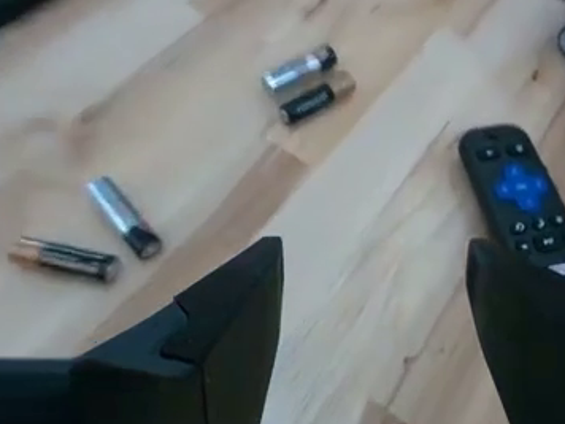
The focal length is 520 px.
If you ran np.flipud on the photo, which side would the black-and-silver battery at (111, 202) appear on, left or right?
left
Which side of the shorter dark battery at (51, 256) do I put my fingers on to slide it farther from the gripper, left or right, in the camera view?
right
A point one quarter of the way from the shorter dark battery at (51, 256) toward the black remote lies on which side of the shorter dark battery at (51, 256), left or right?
right
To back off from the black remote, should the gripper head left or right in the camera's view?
left
